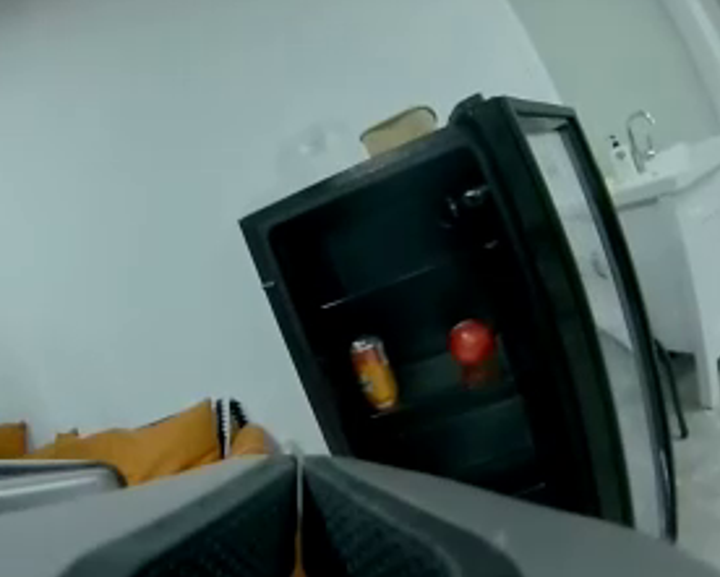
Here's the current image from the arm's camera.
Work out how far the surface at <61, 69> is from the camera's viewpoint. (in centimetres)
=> 108.5 cm
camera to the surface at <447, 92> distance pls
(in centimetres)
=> 137.3 cm
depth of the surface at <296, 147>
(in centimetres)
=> 108.7 cm
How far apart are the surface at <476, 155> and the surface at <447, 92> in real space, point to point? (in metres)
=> 1.050 m
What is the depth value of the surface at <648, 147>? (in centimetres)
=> 156.9 cm
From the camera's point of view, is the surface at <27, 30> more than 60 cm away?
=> yes
